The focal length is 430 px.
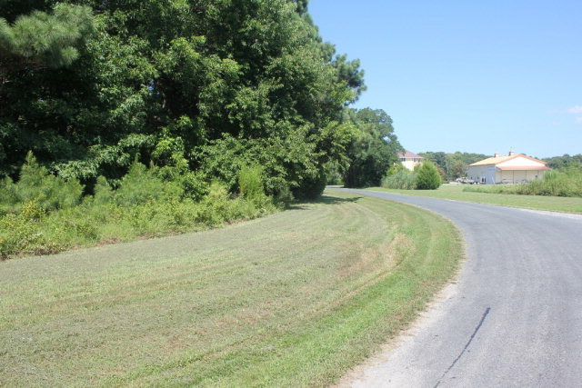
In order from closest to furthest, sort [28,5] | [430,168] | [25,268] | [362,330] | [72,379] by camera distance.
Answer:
[72,379] → [362,330] → [25,268] → [28,5] → [430,168]

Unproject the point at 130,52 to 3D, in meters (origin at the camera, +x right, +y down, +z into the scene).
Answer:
(-5.99, -5.29, 16.17)

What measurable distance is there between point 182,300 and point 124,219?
6.32m

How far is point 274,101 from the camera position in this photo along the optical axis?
22.2 meters

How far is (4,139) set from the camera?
1279 centimetres

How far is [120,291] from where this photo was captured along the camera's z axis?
6336 mm

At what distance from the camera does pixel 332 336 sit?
4918 mm

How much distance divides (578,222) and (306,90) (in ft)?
46.0

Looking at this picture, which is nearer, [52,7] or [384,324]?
[384,324]

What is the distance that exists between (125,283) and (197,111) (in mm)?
14774

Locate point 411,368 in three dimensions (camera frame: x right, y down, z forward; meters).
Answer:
(1.17, 1.69, 4.20)

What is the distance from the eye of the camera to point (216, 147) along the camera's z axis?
18.9 m

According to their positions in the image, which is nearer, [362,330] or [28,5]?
[362,330]

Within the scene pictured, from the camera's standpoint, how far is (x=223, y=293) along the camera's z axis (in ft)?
20.9

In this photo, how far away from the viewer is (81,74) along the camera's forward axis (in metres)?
14.2

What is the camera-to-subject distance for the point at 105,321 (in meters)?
5.16

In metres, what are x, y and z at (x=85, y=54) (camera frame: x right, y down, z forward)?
(-6.66, -4.55, 14.07)

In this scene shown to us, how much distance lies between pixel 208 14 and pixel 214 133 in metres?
5.32

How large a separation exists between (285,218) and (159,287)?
976 centimetres

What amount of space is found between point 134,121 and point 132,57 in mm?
2336

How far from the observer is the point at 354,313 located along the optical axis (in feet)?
18.8

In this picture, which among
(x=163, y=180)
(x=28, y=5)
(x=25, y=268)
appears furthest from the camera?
(x=163, y=180)

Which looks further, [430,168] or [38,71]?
[430,168]
